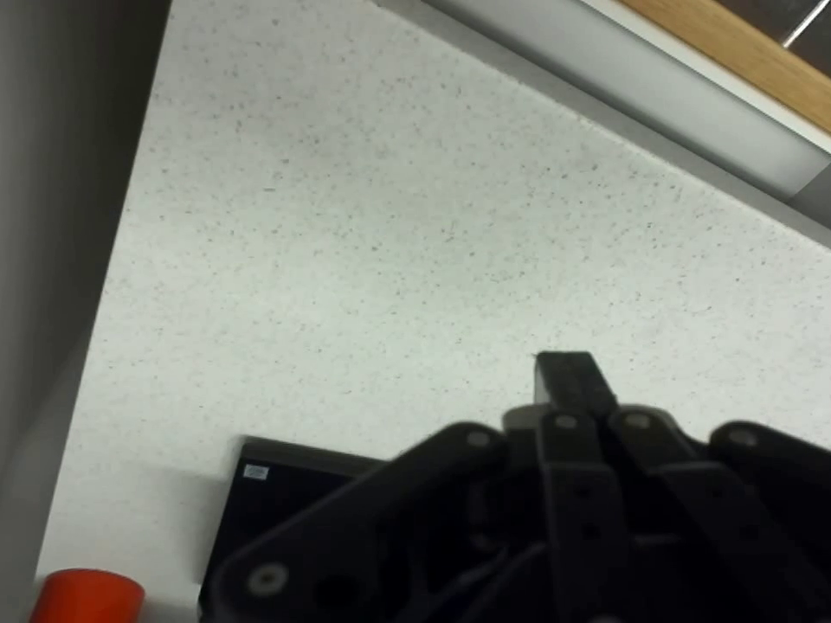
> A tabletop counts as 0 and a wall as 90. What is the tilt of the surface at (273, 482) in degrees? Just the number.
10
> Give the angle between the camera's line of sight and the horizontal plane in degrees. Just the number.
46
